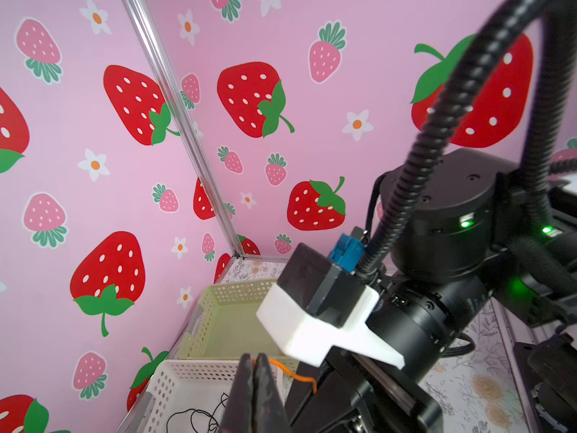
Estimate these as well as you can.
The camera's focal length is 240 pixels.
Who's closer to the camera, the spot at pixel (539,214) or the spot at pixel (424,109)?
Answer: the spot at pixel (539,214)
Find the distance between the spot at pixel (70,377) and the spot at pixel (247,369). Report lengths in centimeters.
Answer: approximately 61.4 centimetres
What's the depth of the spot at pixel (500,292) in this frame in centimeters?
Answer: approximately 20.2 centimetres
